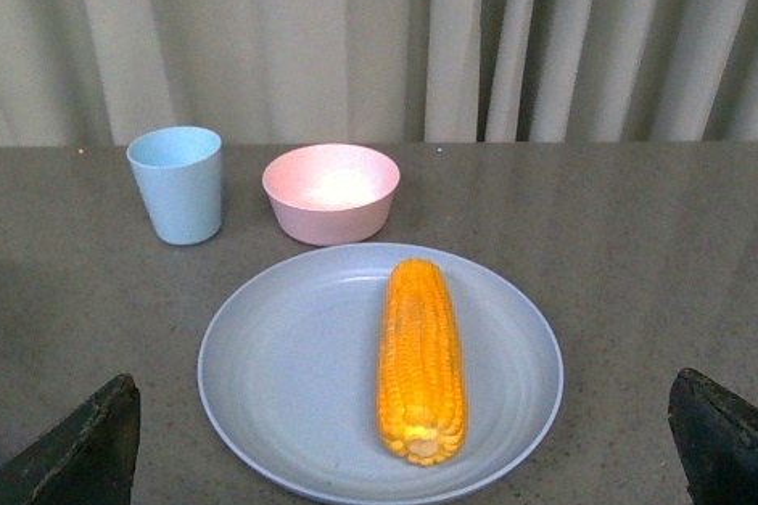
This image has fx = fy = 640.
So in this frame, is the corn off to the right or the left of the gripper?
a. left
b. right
b
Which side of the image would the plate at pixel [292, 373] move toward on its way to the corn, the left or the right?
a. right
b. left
a
